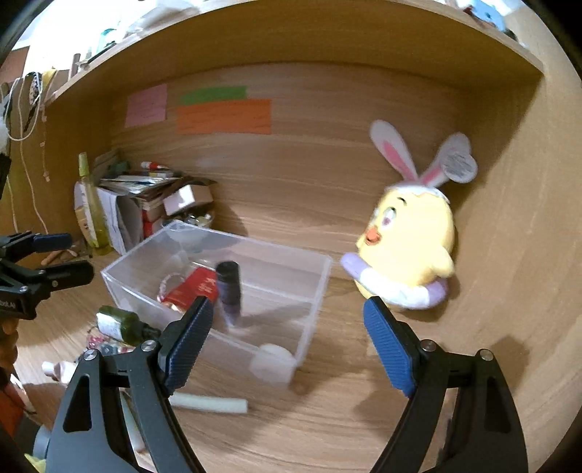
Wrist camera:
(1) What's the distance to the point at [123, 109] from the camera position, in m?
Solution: Close to 0.380 metres.
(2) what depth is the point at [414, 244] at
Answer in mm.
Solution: About 232 millimetres from the camera.
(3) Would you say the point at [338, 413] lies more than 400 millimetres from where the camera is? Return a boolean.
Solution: False
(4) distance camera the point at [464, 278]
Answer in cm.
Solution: 22.4 centimetres.
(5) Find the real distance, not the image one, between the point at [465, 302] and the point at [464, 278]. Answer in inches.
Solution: About 1.3 inches.
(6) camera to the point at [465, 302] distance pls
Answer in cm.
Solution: 21.0 centimetres from the camera.
